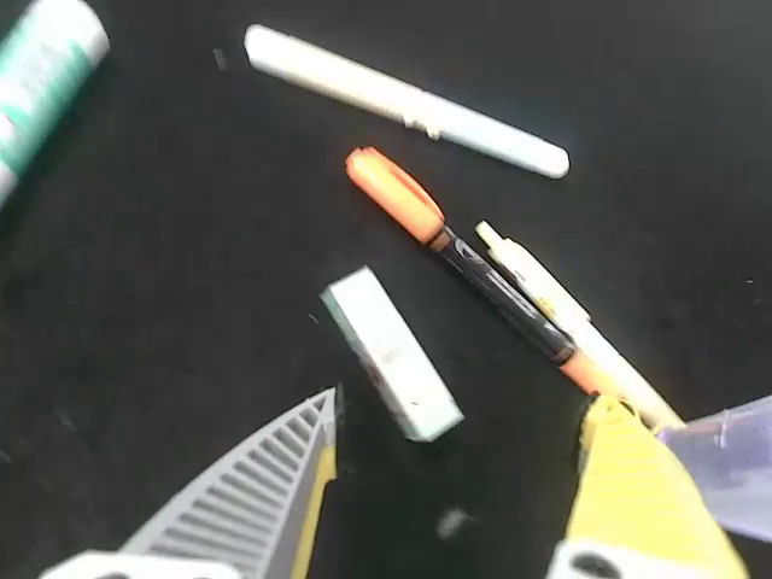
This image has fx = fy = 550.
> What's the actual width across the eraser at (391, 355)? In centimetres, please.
2.0 cm
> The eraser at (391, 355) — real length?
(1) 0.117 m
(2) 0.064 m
2
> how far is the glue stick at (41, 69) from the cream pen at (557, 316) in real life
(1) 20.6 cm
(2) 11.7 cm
1
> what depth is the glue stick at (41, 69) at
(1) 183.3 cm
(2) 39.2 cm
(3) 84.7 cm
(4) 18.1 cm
4
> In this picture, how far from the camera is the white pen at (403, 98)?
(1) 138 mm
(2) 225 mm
2
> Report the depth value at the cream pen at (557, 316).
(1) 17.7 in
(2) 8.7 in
2
